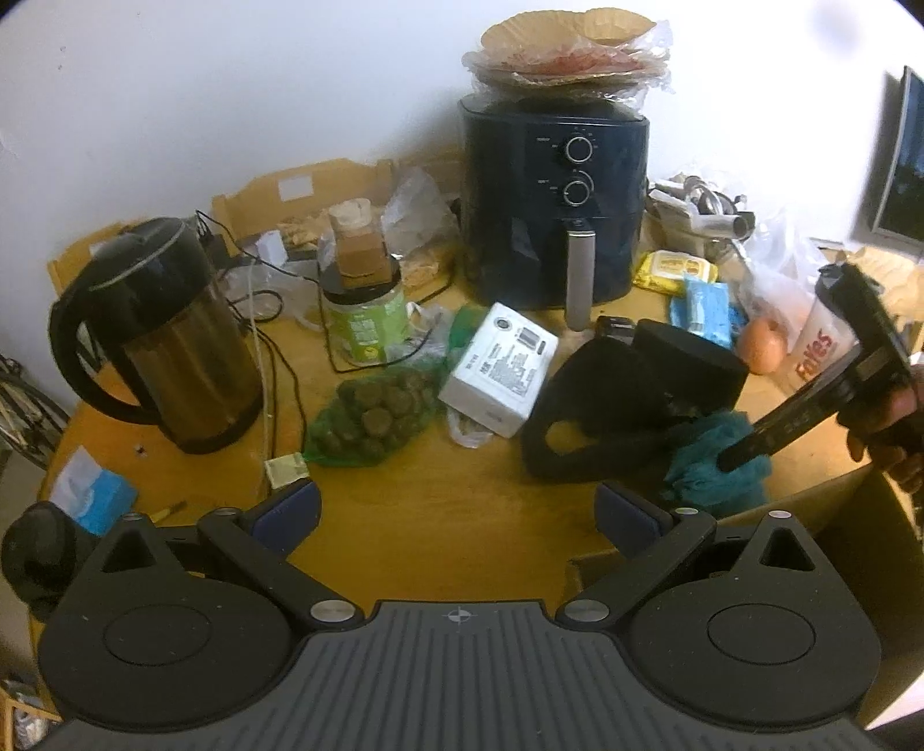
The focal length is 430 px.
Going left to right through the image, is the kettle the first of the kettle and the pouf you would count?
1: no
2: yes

2

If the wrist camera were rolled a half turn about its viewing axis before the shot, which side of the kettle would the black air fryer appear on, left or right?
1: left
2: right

1

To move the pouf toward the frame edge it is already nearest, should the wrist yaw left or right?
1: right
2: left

2

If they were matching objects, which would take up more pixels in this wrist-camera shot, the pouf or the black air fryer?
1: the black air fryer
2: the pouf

2

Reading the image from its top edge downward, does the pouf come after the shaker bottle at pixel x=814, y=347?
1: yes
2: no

1

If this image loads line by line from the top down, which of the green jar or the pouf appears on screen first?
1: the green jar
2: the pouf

1

